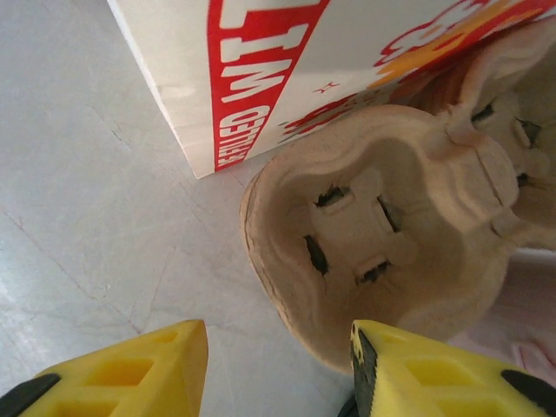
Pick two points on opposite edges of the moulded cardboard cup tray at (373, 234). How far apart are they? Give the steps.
Actual span ≈ 10.0 cm
Opposite edges: (384, 104), (491, 305)
Span in the image = √((491 - 384)² + (305 - 104)²) = 228 px
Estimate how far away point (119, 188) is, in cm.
21.8
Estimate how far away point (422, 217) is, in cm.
17.1
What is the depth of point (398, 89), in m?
0.177
